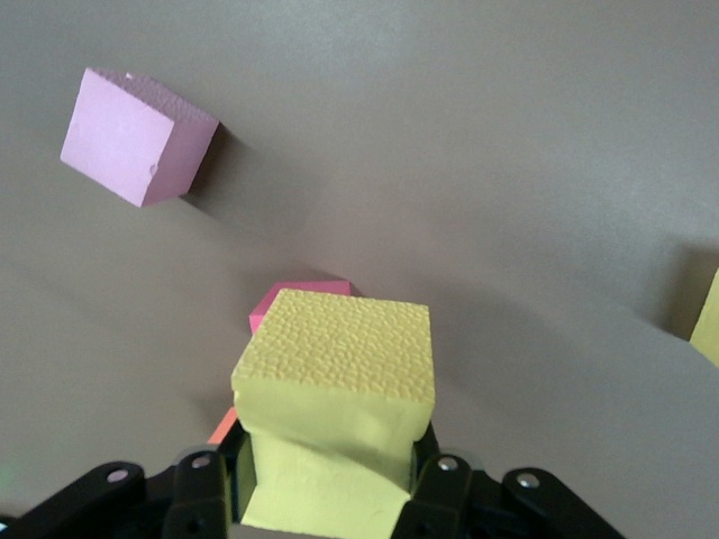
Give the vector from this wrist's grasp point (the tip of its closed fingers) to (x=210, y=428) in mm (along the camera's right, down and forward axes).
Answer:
(-134, 84, 247)

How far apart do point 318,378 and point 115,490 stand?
0.05m

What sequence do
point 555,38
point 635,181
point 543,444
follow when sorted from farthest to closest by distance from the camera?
point 543,444 > point 635,181 > point 555,38

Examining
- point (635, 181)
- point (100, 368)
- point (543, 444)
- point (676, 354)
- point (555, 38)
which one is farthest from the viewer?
point (100, 368)

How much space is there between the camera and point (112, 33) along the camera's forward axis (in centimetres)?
29.9

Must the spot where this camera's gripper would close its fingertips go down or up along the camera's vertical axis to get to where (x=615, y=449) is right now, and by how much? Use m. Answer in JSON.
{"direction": "down", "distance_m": 0.082}

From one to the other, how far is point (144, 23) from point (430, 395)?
31.6 cm

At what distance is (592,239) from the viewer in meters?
0.30

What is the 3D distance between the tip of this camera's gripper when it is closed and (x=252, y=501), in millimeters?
37

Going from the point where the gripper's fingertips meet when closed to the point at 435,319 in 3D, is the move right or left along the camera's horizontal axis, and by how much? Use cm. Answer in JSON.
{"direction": "right", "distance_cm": 6.6}

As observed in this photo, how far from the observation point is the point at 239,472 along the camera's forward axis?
0.12 m

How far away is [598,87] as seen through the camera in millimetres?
267

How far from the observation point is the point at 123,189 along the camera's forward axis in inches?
10.82

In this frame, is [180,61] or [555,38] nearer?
[555,38]

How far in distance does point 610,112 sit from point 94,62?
1.156 feet

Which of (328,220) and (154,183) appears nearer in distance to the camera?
(154,183)

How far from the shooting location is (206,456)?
4.57 inches

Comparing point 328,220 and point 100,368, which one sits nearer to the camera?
point 328,220

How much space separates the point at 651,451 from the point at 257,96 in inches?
16.18

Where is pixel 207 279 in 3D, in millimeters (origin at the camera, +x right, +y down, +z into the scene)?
(-127, 4, 355)

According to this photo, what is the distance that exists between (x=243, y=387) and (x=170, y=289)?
0.28 m

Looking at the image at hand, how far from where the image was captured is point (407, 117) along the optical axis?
29.0 cm

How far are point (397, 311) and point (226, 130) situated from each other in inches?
8.58

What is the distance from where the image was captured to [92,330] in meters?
0.39

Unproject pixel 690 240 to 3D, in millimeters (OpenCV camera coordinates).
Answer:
(220, -23, 290)

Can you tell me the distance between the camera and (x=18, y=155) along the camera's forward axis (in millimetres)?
342

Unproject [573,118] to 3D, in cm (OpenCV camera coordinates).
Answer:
(13.4, -9.9, 27.5)
